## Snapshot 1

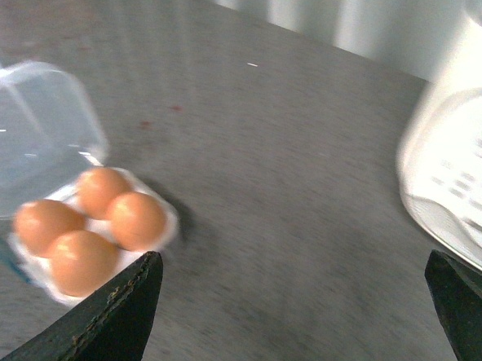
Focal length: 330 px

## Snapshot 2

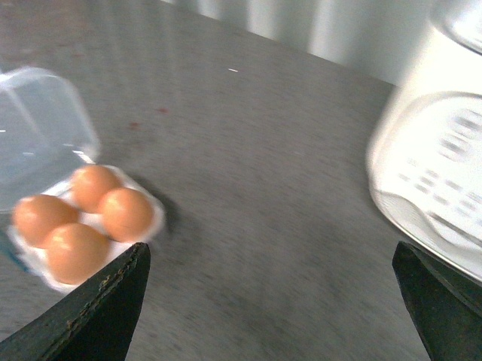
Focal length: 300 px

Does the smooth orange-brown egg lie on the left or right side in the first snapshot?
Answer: left
